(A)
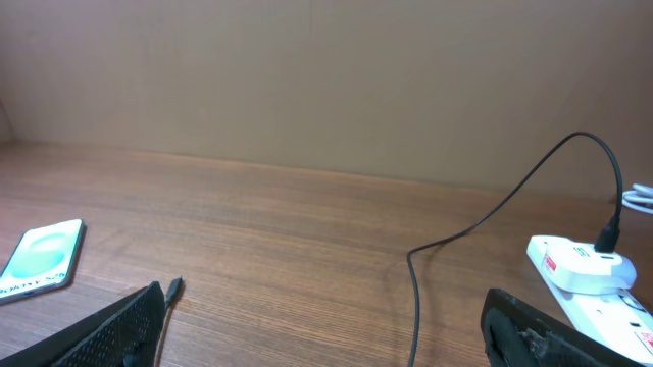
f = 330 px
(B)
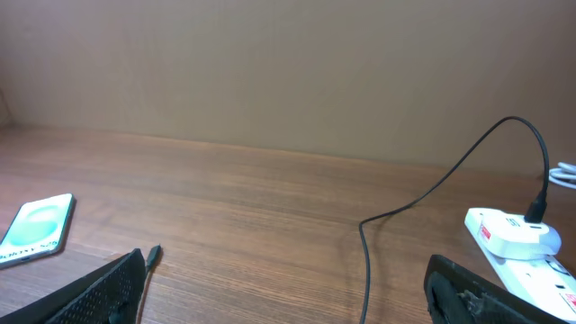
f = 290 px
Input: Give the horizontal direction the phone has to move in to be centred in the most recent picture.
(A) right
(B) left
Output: A
